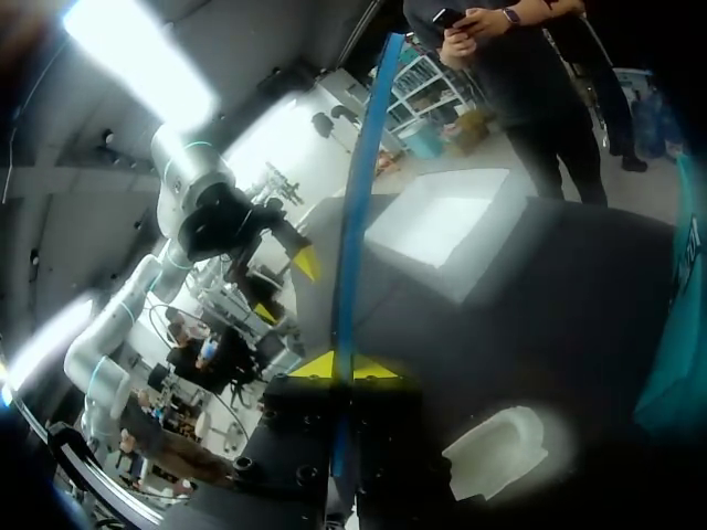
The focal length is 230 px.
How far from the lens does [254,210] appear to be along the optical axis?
0.852ft

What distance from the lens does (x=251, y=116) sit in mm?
3633

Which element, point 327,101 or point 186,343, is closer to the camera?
point 186,343

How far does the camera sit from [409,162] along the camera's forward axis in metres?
4.12

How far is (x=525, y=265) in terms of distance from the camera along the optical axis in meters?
0.32

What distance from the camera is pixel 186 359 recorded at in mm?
2042

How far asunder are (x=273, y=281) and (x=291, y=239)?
179.17 inches

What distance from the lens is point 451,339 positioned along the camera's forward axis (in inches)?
14.14

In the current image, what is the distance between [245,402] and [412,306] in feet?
9.03

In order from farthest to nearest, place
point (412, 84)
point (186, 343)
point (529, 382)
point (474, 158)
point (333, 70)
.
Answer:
1. point (333, 70)
2. point (412, 84)
3. point (474, 158)
4. point (186, 343)
5. point (529, 382)

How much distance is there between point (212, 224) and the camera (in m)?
0.22

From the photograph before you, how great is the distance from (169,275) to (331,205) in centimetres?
159.3

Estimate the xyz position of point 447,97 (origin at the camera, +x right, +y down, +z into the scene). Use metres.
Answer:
(1.446, -2.413, 2.425)

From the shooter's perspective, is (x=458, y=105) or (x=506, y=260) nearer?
(x=506, y=260)

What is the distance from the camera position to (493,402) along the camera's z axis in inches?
9.02

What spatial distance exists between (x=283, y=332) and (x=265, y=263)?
2757 millimetres

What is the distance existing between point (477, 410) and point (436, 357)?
0.13 metres

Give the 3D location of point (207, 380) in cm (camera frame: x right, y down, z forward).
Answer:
(-151.9, 123.4, 200.3)

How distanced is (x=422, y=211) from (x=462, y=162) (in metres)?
2.67

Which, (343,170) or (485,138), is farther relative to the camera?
(343,170)

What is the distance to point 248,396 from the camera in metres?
2.36

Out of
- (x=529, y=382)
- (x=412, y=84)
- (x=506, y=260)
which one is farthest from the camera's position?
(x=412, y=84)

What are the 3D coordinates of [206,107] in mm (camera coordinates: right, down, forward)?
(-2434, -2781, 2786)
